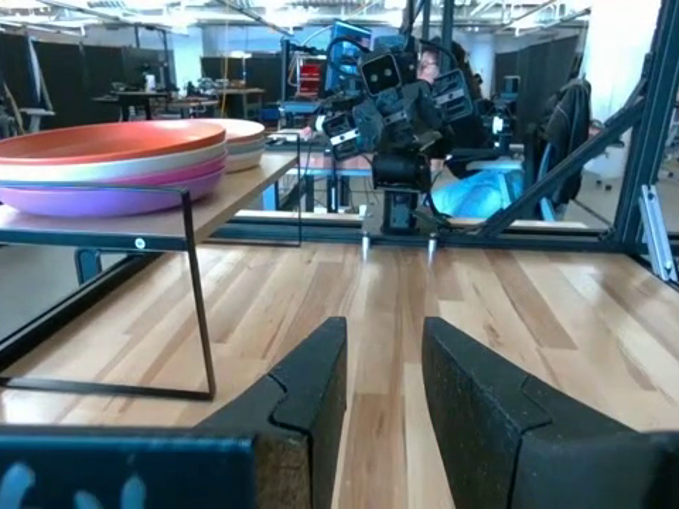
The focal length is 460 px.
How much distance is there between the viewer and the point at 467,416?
0.076 metres

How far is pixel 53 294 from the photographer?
8.607ft

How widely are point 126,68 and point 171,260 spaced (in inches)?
190.89

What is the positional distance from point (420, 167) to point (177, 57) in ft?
15.405

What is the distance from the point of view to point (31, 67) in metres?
4.505

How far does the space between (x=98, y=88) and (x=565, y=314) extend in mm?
5331

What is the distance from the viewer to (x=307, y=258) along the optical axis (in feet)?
2.319

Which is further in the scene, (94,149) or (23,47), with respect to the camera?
(23,47)

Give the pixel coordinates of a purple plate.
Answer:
[91,201]

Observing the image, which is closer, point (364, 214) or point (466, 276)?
point (466, 276)

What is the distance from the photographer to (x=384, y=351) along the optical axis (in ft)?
1.493

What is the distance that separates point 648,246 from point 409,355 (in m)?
0.456

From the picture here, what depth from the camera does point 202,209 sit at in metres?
0.393

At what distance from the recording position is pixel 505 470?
0.063 metres

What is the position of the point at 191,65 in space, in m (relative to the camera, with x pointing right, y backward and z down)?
(-1.498, -4.673, -1.917)

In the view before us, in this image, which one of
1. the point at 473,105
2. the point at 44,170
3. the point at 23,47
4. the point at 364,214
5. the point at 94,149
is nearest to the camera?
the point at 44,170

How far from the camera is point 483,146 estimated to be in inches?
73.06

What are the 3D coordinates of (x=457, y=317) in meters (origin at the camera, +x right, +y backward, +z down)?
(0.136, -0.523, 0.072)
